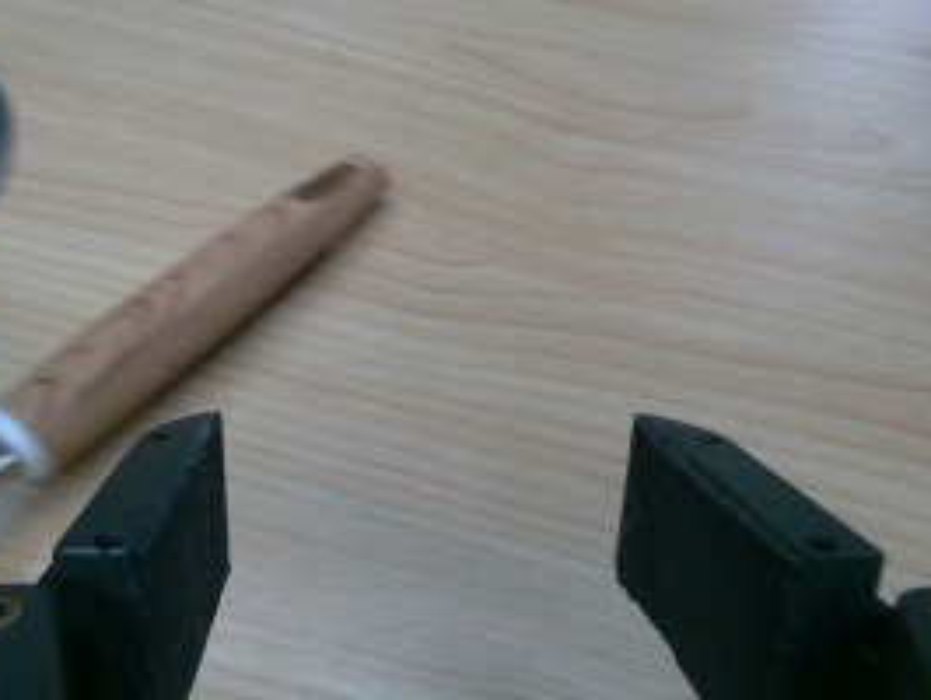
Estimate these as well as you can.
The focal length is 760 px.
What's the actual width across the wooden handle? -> around 1.9 centimetres
